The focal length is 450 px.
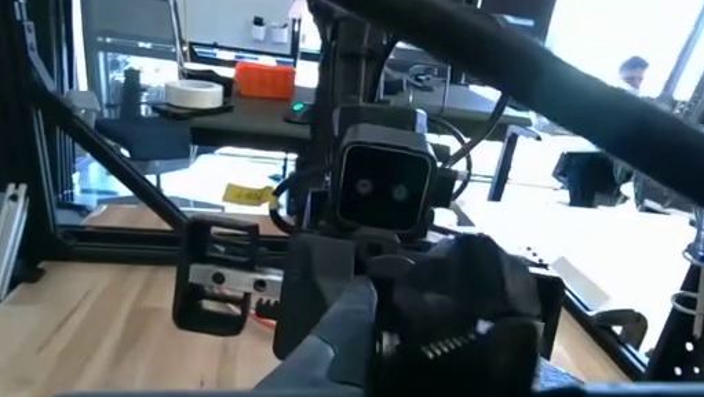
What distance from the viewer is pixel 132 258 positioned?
0.605 metres

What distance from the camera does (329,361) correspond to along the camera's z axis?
0.064 m

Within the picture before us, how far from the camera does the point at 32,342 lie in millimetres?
446

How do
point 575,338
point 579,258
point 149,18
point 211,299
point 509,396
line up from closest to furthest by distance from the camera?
1. point 509,396
2. point 211,299
3. point 575,338
4. point 579,258
5. point 149,18

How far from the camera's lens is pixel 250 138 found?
92.1 centimetres

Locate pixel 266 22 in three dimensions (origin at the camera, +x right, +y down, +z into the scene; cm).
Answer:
(-47.2, -96.8, 250.3)

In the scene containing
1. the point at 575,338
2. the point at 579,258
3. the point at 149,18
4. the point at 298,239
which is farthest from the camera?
the point at 149,18

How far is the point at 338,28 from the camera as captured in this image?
14.45 inches

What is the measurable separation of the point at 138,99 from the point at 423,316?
2.495m

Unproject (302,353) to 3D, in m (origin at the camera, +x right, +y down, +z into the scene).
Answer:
(-0.007, 0.023, 0.066)

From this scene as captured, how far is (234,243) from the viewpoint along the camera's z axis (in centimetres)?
22.2

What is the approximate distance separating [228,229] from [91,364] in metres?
0.321

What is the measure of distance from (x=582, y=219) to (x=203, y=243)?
119.0 centimetres

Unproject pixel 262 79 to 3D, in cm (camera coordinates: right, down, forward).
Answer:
(-22.6, -29.9, 113.7)

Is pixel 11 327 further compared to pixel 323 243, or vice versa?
pixel 11 327

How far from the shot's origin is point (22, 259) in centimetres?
54.9

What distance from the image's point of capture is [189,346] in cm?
47.0

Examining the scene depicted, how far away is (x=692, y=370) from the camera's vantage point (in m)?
0.333

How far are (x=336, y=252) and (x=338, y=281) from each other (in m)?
0.014

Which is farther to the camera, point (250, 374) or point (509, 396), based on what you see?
point (250, 374)

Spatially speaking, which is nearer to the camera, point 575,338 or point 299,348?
point 299,348

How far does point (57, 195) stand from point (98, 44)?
2004mm

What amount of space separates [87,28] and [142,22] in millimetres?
264
